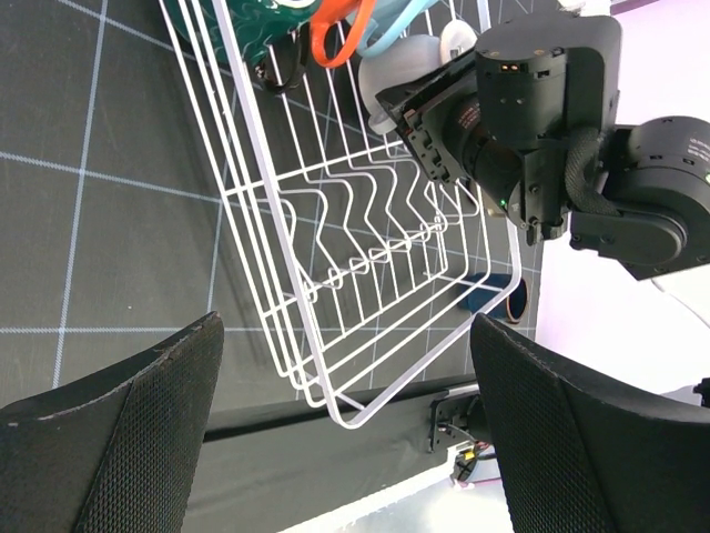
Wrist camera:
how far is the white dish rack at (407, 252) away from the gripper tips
approx 39.7 centimetres

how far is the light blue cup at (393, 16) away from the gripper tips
approx 35.6 centimetres

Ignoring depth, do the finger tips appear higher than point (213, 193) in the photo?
no

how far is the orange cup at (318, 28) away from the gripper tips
approx 30.4 centimetres

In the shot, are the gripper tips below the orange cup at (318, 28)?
yes

